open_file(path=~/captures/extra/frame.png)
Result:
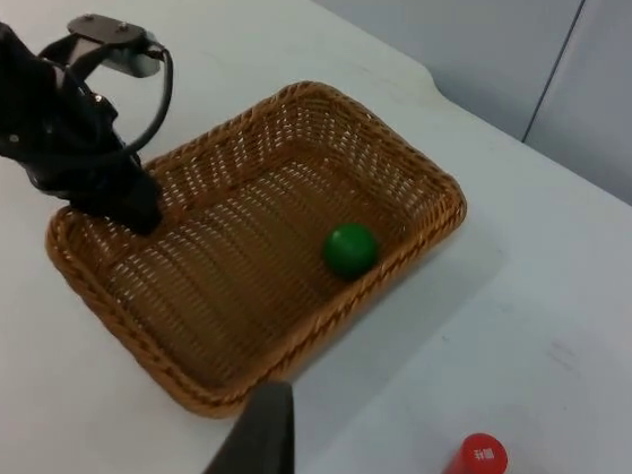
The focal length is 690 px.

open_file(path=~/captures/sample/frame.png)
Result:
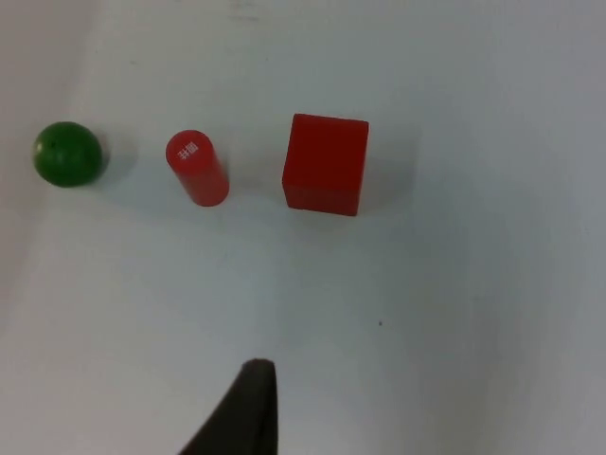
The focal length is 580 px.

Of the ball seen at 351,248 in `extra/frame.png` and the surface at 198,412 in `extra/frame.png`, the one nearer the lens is the surface at 198,412 in `extra/frame.png`.
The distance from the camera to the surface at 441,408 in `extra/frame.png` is 51.7 cm.
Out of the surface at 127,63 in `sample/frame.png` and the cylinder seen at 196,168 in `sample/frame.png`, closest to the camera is the cylinder seen at 196,168 in `sample/frame.png`.
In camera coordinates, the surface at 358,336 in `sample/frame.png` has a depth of 36.8 cm.
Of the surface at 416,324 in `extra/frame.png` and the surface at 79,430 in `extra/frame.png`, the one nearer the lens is the surface at 79,430 in `extra/frame.png`.
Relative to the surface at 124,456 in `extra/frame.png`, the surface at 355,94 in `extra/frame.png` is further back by 28.7 cm.
